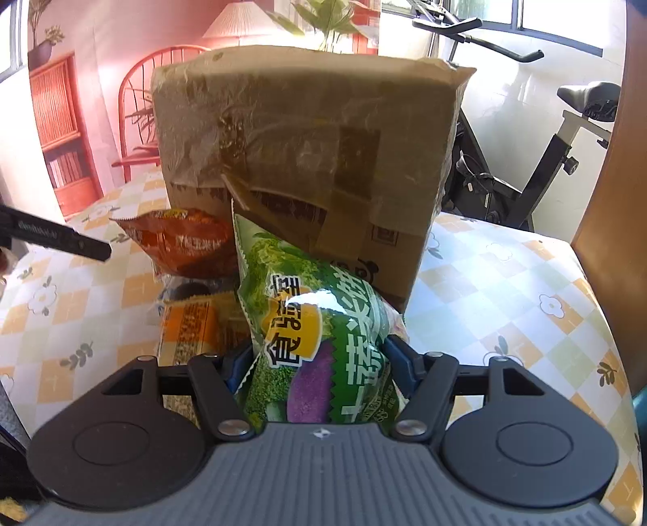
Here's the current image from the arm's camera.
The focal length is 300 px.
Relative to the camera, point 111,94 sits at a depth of 25.9in.
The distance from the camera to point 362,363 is 4.1in.
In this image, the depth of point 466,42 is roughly 33.3in.
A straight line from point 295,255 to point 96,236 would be 17.6in long.
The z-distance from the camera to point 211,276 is 10.1in.
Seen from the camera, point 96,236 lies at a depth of 15.5in.
